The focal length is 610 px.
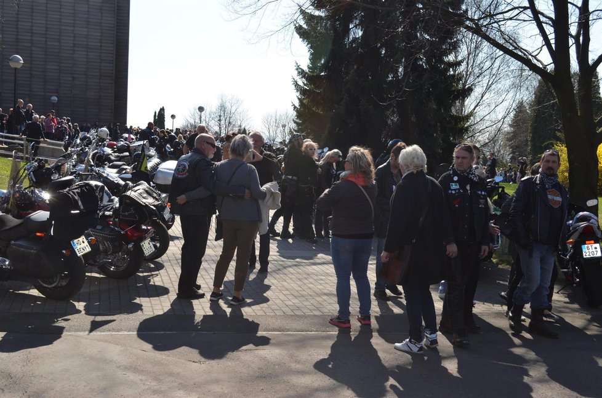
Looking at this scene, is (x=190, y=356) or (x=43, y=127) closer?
(x=190, y=356)

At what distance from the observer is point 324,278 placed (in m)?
8.70

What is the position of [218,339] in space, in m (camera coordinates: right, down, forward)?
(-0.76, 1.29, 5.62)

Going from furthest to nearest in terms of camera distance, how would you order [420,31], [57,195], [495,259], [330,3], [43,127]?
1. [43,127]
2. [330,3]
3. [420,31]
4. [495,259]
5. [57,195]

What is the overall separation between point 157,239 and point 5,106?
53.9m

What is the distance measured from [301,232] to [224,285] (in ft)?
14.5

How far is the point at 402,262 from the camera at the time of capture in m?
5.60

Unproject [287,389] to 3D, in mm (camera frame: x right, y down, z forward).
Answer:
(-98, 1405, 4500)

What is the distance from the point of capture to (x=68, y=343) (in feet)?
17.1

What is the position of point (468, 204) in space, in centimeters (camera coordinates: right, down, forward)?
(163, 5, 594)

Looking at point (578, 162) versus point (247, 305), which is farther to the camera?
point (578, 162)

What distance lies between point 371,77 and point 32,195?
52.6 feet

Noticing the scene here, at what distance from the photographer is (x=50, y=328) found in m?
5.61

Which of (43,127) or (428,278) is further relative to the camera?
(43,127)

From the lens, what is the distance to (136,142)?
42.8ft

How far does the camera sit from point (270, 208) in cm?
696

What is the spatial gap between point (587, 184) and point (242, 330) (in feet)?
23.5

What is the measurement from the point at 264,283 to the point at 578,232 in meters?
4.01

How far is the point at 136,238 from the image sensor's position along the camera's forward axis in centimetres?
740

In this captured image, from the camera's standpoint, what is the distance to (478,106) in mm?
32969

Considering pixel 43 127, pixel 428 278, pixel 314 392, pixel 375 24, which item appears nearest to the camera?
pixel 314 392

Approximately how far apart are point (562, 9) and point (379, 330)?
24.0 feet

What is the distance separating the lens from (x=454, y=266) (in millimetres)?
5988
